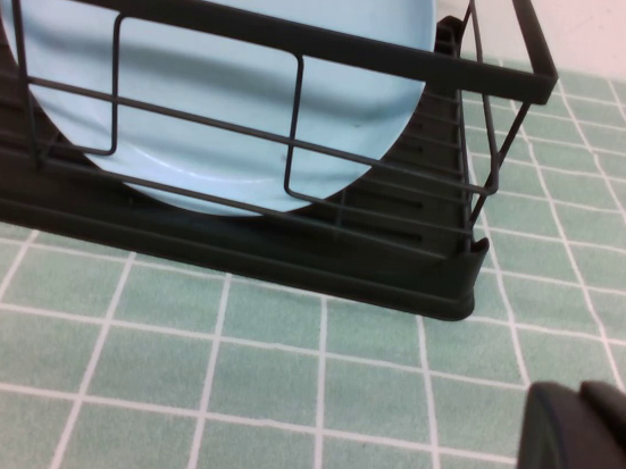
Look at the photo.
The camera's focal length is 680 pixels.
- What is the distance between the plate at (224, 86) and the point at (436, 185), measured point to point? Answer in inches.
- ~6.2 in
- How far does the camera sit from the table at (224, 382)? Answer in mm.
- ~306 mm
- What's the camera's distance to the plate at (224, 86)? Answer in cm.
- ~32.2 cm
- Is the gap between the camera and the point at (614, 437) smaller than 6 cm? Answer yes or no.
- No
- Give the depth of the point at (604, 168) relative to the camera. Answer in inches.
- ~20.3 in
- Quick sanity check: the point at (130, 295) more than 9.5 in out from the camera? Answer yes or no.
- Yes
